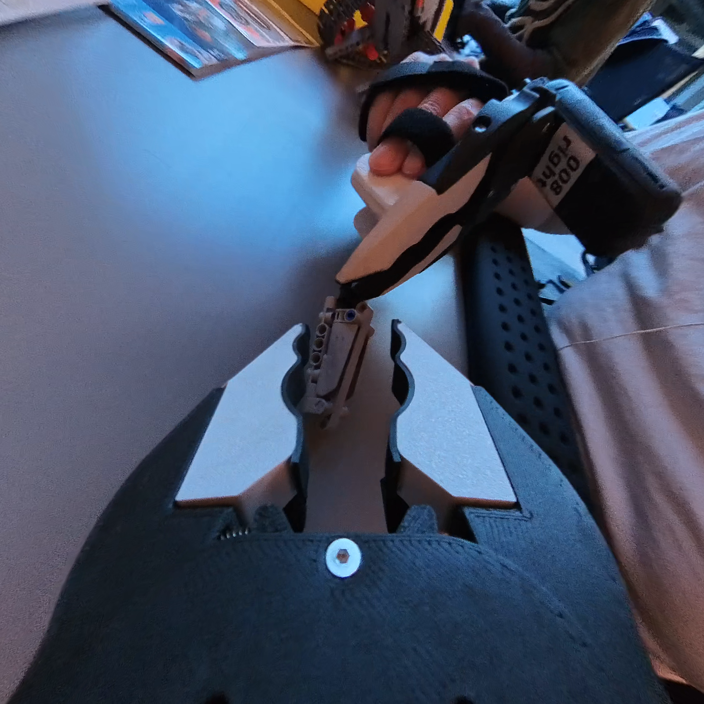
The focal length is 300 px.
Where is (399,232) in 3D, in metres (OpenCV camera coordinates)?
(0.024, -0.061, 0.151)

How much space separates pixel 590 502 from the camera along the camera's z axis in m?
0.210

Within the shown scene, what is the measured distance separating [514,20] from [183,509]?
1300 millimetres

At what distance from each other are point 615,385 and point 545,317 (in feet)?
0.296

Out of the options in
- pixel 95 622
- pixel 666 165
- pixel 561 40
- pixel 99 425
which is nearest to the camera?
pixel 95 622

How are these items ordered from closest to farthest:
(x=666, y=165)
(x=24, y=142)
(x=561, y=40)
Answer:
(x=24, y=142), (x=666, y=165), (x=561, y=40)

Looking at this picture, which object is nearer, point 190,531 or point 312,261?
point 190,531

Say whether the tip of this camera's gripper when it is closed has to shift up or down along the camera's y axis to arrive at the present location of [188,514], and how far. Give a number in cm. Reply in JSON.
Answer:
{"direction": "down", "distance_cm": 4.8}

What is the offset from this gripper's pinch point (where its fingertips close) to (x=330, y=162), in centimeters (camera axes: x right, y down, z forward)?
(-1.9, -16.6, 12.8)

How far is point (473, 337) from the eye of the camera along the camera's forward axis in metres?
0.255

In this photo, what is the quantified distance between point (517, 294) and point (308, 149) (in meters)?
0.243

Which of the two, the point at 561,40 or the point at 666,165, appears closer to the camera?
the point at 666,165

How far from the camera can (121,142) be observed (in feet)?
0.595

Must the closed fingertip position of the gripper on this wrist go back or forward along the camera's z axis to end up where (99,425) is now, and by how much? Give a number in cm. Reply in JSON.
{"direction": "back", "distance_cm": 3.3}

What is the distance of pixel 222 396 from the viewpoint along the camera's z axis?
90 mm

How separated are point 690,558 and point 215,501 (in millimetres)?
285

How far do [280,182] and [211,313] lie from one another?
5.42 inches

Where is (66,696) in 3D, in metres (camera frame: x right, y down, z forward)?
(-0.036, 0.044, 0.038)

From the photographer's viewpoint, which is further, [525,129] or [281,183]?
[281,183]

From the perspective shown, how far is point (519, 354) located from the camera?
0.249 meters

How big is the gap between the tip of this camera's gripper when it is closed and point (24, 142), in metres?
0.195

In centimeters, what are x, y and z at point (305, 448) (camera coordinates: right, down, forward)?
(-2.4, 5.1, 15.4)

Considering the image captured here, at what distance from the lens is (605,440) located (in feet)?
0.765

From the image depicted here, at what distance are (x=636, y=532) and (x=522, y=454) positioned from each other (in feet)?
0.752

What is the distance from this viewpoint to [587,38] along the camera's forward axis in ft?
2.414

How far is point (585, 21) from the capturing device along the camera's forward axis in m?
0.724

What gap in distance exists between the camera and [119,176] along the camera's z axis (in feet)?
0.560
